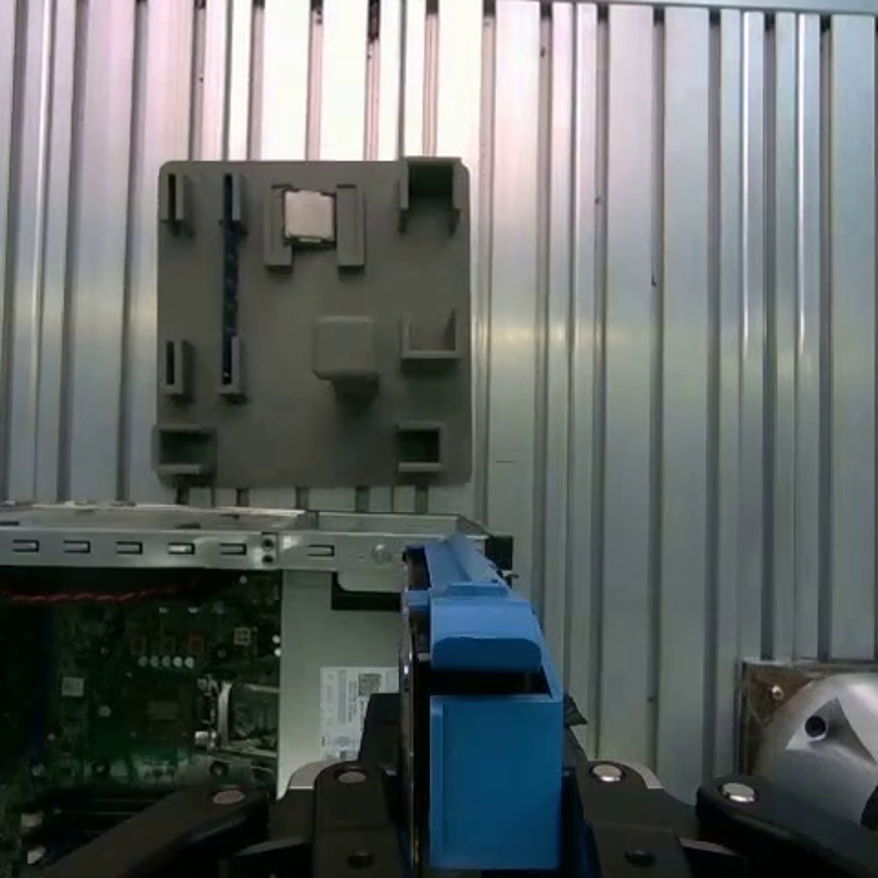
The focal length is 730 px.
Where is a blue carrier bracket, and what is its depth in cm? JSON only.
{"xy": [498, 717], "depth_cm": 11.5}
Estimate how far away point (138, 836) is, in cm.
10.0
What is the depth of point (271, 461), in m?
0.477
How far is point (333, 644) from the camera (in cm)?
32.6
